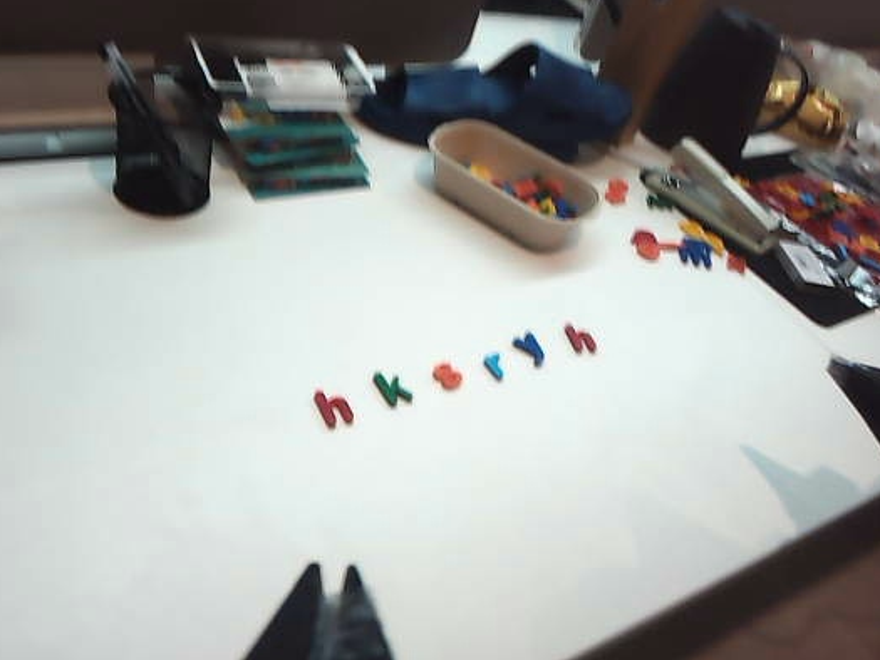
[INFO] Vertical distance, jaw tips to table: 34 cm
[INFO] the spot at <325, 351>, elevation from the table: 0 cm
